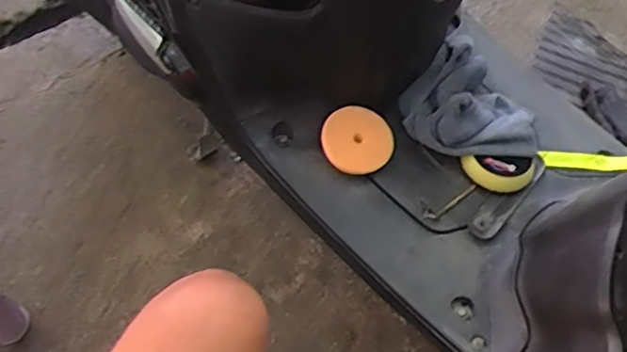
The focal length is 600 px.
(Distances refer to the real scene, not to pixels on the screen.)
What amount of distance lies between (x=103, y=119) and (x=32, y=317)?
15.07 inches

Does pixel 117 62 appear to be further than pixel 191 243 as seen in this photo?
Yes

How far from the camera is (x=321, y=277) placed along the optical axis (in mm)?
1000

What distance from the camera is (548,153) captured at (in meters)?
0.807

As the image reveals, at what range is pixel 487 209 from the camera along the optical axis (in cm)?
75.0

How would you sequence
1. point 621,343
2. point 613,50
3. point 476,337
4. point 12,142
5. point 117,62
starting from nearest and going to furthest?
point 621,343 → point 476,337 → point 12,142 → point 117,62 → point 613,50

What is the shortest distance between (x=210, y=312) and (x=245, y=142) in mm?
295

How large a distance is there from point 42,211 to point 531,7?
3.800 feet

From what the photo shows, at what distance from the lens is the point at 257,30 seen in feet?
2.210

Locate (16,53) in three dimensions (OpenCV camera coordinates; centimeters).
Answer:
(-57.4, -23.7, 115.4)

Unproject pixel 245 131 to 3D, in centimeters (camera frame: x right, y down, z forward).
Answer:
(-8.4, -5.5, 73.2)

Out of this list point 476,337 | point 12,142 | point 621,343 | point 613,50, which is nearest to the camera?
point 621,343

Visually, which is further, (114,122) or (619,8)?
(619,8)

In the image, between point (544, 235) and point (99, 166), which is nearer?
point (544, 235)

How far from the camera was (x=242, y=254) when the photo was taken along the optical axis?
1.017 metres

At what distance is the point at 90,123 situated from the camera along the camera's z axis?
1.104m

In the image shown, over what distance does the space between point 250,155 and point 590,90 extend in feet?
2.674

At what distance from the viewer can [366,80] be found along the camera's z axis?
2.435 ft

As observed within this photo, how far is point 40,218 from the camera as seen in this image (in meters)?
0.994

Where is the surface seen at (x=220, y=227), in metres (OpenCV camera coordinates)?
(-0.160, 0.089, 1.033)

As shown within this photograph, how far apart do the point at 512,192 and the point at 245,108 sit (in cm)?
35.7

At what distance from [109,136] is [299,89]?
0.497 meters

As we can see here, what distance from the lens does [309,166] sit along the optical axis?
74.9 cm
